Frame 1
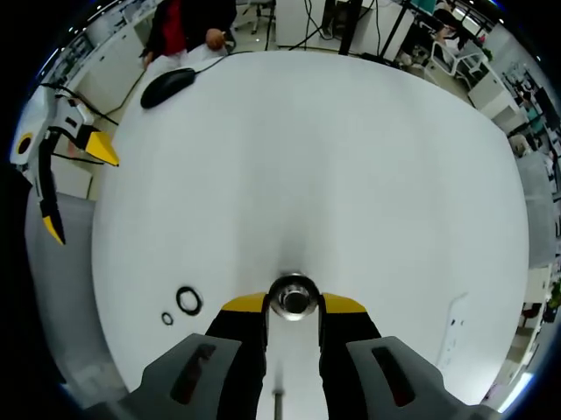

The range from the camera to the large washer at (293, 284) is 0.122 meters.
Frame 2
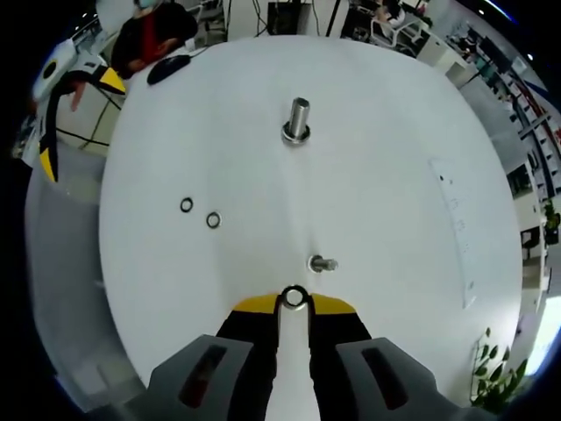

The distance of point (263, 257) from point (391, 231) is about 0.162 meters.
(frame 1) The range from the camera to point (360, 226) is 0.187 meters.
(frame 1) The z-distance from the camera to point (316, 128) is 0.208 meters.
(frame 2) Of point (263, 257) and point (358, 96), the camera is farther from point (358, 96).
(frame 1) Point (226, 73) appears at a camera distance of 0.229 meters.
